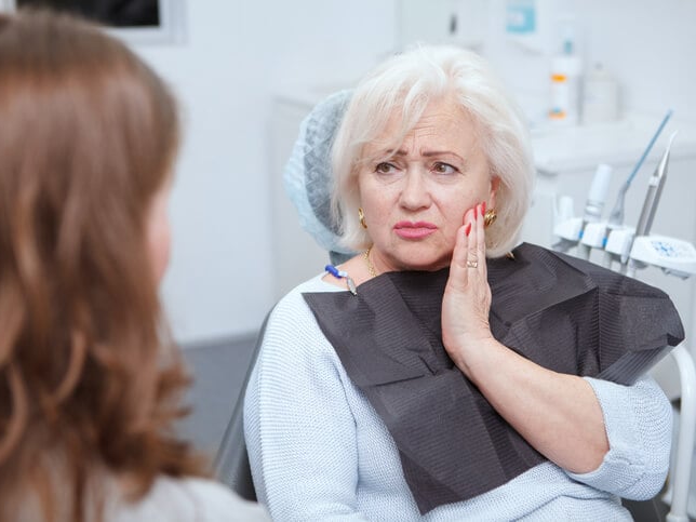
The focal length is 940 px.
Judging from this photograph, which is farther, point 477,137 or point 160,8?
point 160,8

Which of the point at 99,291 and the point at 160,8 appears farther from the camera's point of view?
the point at 160,8

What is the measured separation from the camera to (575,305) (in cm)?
152

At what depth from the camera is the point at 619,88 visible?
261 centimetres

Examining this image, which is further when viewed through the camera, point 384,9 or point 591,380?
point 384,9

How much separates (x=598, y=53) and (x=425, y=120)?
1389 mm

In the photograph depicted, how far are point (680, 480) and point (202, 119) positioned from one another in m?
2.31

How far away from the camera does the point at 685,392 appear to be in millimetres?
1500

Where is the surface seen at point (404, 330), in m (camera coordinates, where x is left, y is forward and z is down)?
(-0.09, 1.47, 0.11)

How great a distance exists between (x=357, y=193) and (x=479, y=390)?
40 cm

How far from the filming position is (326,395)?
1.37 meters

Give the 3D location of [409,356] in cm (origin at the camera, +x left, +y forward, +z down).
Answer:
(-9, 144, 15)

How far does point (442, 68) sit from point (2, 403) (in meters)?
0.98

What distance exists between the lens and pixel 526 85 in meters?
2.97

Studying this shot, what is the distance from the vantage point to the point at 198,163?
134 inches

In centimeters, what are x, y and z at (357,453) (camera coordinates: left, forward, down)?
(-1, 137, 28)

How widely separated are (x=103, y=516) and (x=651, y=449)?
94cm

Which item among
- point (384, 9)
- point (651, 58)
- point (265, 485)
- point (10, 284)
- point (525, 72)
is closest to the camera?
point (10, 284)

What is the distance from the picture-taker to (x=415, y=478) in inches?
52.5

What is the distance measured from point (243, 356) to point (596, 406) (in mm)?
2271

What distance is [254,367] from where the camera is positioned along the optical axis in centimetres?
147

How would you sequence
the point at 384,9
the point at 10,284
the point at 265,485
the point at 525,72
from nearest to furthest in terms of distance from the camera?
the point at 10,284 → the point at 265,485 → the point at 525,72 → the point at 384,9

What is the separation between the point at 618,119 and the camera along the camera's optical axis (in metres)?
2.60
